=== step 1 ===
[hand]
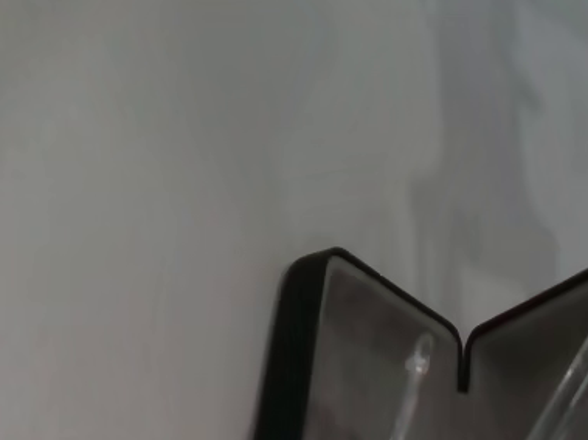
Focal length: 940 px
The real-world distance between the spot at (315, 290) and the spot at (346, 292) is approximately 12 mm.
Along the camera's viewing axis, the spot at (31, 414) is 203 mm out.
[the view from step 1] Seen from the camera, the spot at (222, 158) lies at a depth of 262 mm.
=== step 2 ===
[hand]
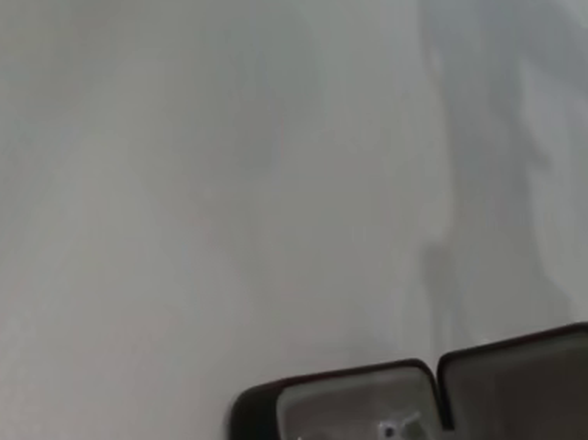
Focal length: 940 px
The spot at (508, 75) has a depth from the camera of 397 mm.
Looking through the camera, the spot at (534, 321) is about 356 mm away.
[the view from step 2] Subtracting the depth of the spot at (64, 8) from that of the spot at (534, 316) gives 138 mm.
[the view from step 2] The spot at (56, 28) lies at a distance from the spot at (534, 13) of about 280 mm.
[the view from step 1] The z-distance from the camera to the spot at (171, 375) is 233 mm.
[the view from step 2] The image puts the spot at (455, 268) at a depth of 323 mm.
